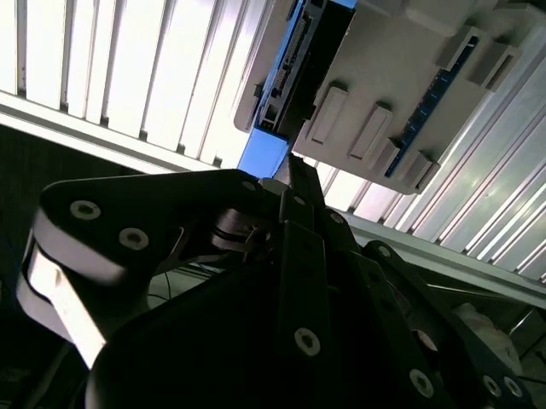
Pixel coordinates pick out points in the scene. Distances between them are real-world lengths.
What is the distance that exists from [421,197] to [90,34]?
14.28 inches

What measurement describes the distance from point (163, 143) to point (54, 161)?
47.08 inches

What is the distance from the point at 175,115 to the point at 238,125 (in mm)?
64

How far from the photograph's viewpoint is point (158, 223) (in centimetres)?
8.1

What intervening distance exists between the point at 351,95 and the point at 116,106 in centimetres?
22.7

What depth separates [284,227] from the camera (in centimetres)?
9.9

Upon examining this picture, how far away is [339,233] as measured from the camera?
0.385 feet

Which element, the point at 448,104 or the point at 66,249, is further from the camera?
the point at 448,104

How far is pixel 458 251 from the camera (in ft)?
1.348

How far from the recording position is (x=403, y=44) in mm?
286

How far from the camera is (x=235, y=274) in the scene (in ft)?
0.279

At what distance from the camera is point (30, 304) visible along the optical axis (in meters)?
0.086

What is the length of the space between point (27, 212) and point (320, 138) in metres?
1.546

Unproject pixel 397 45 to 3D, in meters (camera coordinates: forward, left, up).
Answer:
(0.286, -0.107, 0.134)

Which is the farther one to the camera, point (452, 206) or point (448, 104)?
point (452, 206)

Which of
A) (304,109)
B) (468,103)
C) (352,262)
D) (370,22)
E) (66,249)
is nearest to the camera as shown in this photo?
(66,249)

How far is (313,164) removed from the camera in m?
0.355

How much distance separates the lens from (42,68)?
1.022 ft

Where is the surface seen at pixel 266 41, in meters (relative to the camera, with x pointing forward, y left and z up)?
(0.287, 0.005, 0.138)

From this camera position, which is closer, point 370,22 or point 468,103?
point 370,22

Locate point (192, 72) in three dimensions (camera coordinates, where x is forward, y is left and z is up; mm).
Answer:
(311, 74, 121)

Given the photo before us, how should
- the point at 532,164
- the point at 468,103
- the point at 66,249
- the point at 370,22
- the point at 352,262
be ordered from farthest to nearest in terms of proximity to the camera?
the point at 532,164 > the point at 468,103 > the point at 370,22 > the point at 352,262 > the point at 66,249

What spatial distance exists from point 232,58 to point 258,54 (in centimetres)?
2.6
